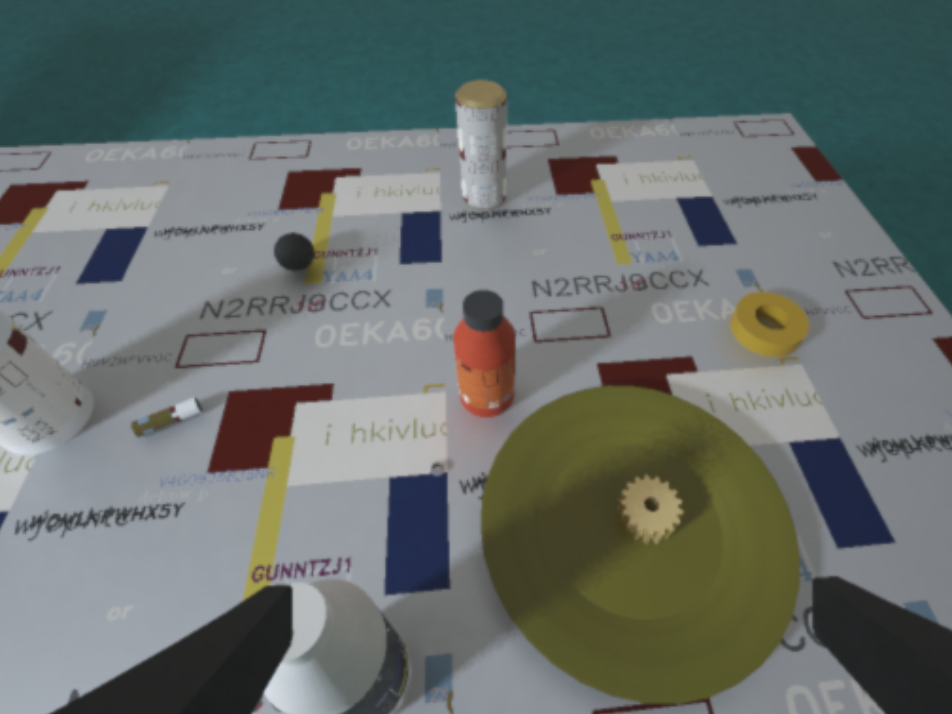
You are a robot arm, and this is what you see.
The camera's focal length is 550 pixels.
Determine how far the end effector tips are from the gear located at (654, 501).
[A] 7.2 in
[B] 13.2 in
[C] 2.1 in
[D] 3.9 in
[B]

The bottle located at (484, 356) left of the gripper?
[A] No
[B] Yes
[B]

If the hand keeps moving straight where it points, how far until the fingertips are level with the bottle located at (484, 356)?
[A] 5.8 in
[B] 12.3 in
[B]

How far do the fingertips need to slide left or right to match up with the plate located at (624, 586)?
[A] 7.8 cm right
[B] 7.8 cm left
[A]

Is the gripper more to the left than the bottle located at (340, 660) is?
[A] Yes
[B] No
[B]

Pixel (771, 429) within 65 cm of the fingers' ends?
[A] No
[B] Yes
[B]

